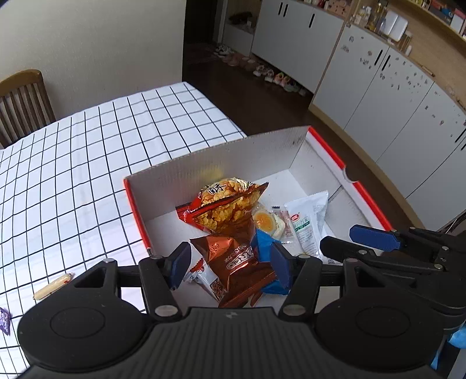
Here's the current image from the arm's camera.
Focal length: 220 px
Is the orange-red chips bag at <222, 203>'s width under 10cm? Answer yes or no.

yes

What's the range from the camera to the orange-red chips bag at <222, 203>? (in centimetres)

24.4cm

